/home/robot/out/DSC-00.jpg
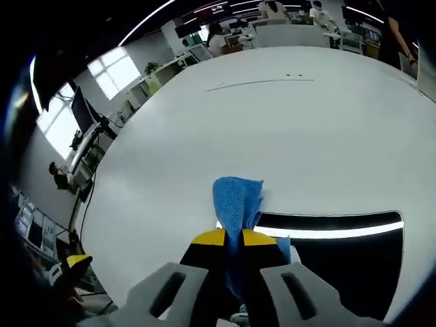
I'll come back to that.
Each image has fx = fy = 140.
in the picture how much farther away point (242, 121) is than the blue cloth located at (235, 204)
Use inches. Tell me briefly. by 5.6in
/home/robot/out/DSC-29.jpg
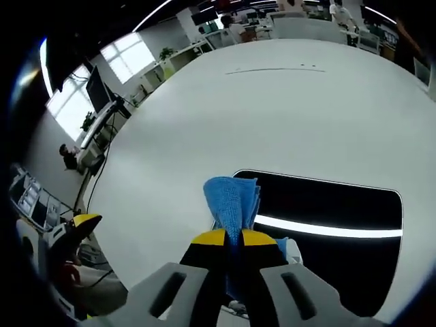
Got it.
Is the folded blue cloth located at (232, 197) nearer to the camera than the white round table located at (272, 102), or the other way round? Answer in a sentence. The folded blue cloth is the nearer one.
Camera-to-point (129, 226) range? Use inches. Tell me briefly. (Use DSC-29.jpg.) Around 7.6in.
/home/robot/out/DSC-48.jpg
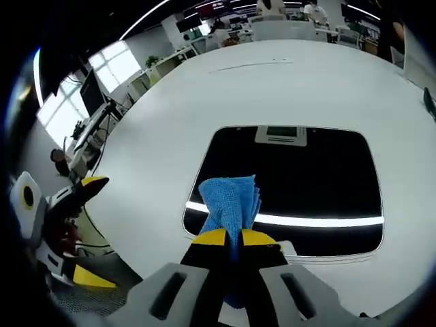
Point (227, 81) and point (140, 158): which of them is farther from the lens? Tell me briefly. Point (227, 81), I'd say.
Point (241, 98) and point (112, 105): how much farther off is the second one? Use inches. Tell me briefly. Just about 13.6in.
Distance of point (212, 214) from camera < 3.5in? no
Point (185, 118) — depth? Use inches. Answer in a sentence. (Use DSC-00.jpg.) I'd say 13.1in.
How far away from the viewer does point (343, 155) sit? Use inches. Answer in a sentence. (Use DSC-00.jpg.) Point (343, 155) sits about 5.9in away.
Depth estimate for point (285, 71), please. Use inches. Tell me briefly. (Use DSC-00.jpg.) Approximately 13.8in.
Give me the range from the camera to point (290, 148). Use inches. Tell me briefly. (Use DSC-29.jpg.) Around 6.9in.
